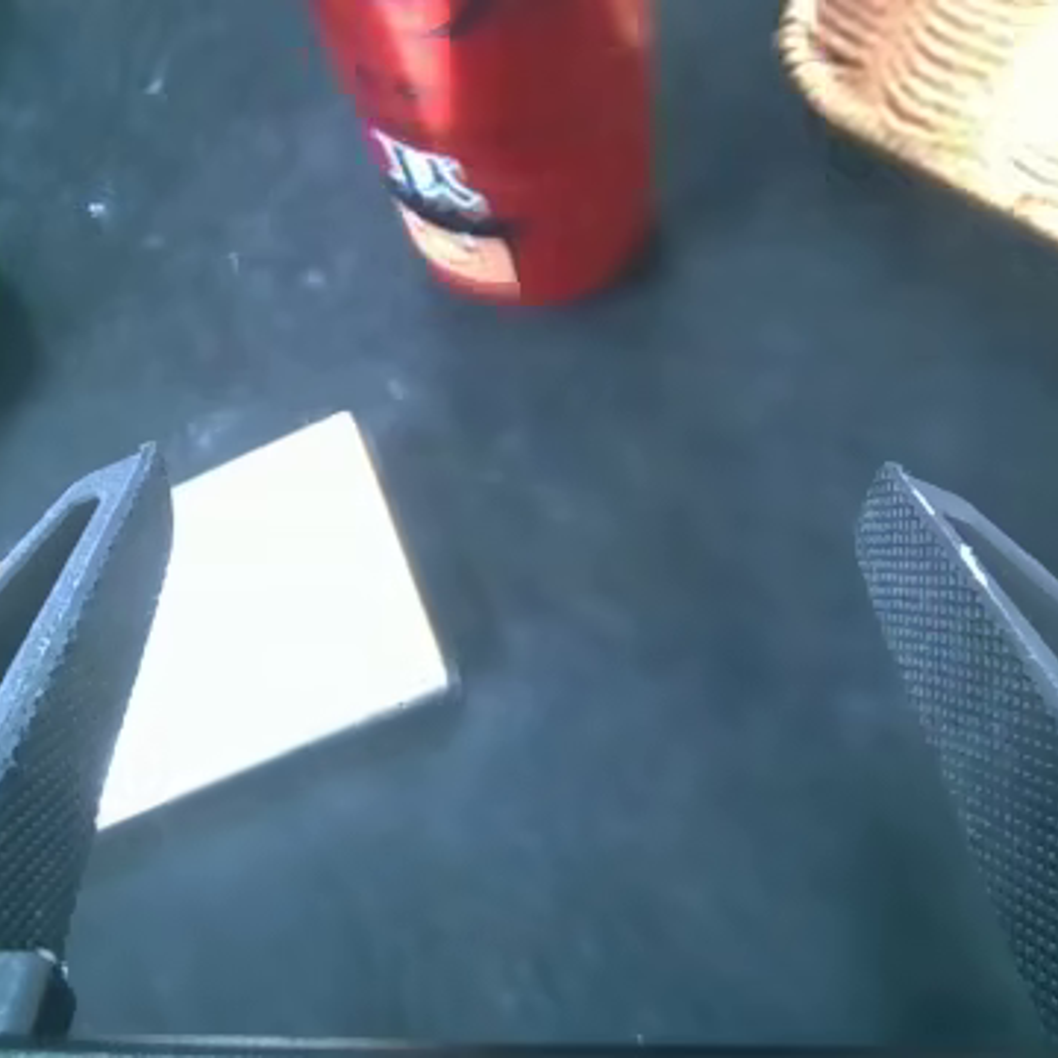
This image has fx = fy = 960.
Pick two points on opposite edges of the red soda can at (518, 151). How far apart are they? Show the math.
Real span ~ 5.5 cm
Opposite edges: (371, 151), (650, 151)
Span in pixels = 650 - 371 = 279 px
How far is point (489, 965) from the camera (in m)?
0.196
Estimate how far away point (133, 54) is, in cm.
26.1
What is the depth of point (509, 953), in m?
0.195
